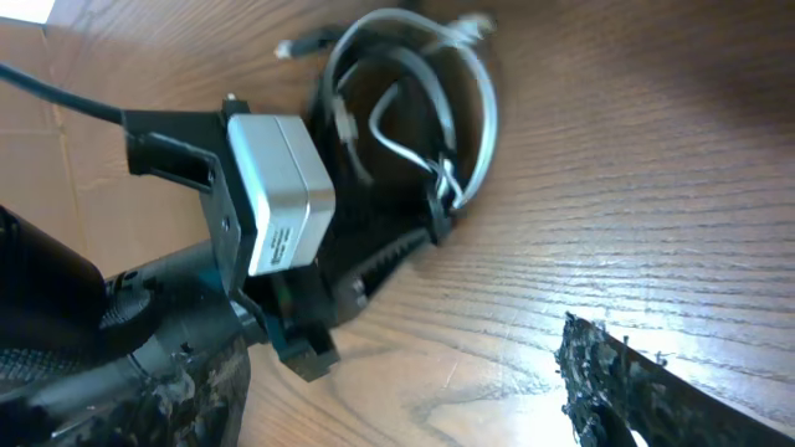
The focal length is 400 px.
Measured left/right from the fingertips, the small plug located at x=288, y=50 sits eight centimetres to the left.
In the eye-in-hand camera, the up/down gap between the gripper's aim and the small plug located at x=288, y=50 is six centimetres up.
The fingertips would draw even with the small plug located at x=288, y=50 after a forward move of twenty-five centimetres.
